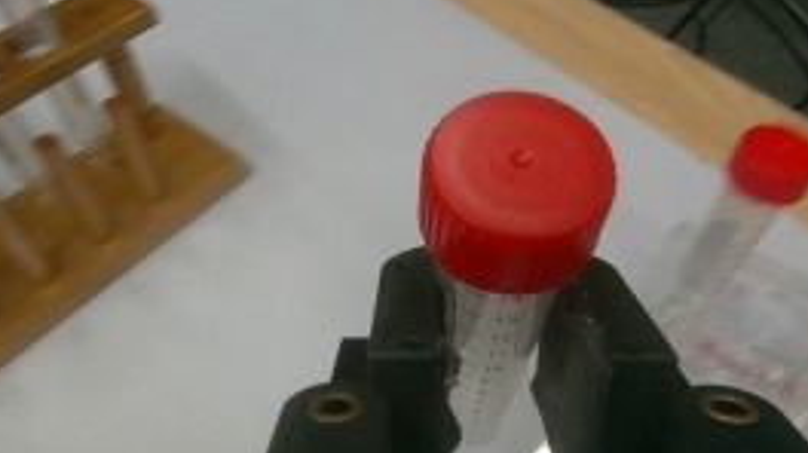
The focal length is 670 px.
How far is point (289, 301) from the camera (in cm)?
29.3
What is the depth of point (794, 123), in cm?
38.9
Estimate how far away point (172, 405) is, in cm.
26.4
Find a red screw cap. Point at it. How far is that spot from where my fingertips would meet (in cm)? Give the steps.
Where the fingertips would meet: at (480, 307), depth ≈ 11.2 cm
Red screw cap: at (772, 166), depth ≈ 16.4 cm
Ahead = object depth - fingertip depth = 16.4 - 11.2 = 5.2 cm
Right of the fingertips ≈ 7.7 cm
Down from the fingertips ≈ -3.2 cm
Total distance = √(ahead² + right² + down²) = √(5.2² + 7.7² + (-3.2)²) = 9.8 cm
